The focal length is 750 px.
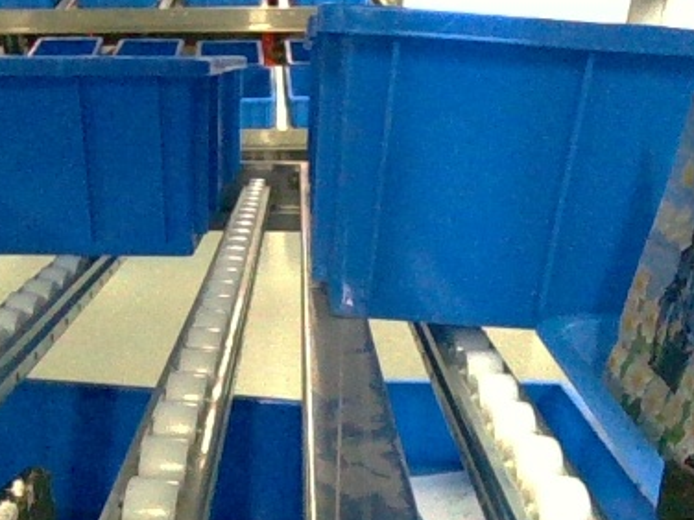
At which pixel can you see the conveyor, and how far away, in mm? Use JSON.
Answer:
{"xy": [181, 417], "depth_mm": 373}

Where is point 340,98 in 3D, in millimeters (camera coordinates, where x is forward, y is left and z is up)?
(407, 4, 86)

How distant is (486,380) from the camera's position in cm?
42.0

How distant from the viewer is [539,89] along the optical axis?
1.324 feet

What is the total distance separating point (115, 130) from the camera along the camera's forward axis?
24.57 inches

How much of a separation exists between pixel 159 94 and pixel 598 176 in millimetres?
365

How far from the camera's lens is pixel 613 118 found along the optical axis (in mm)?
410

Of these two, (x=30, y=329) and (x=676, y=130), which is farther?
(x=30, y=329)

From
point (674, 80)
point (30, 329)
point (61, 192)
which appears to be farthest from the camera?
point (61, 192)

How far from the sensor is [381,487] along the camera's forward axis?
305mm

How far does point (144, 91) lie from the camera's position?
617 mm

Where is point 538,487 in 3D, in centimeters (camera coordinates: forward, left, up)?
(31.2, -8.0, -9.7)

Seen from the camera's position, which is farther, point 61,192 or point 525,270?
point 61,192

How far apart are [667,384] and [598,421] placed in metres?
0.034

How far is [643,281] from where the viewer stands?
14.65 inches

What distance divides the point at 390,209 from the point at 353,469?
0.160 m

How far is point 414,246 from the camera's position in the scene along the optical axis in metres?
0.430

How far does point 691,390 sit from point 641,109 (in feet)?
0.547
